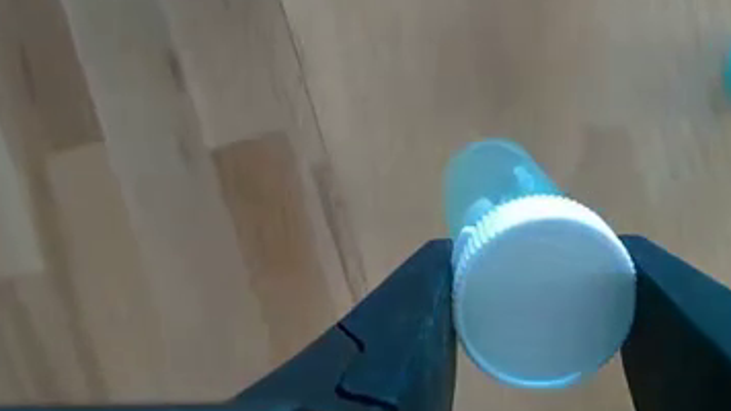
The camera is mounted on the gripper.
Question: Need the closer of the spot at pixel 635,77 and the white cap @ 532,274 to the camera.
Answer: white cap @ 532,274

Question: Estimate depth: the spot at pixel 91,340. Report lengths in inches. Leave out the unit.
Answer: 13.6

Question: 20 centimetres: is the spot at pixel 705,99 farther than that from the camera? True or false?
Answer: False.

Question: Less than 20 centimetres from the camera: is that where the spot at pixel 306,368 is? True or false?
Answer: True.

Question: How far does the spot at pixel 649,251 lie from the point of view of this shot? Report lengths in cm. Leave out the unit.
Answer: 9.5

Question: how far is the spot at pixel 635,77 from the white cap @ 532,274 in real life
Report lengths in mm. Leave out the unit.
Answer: 106

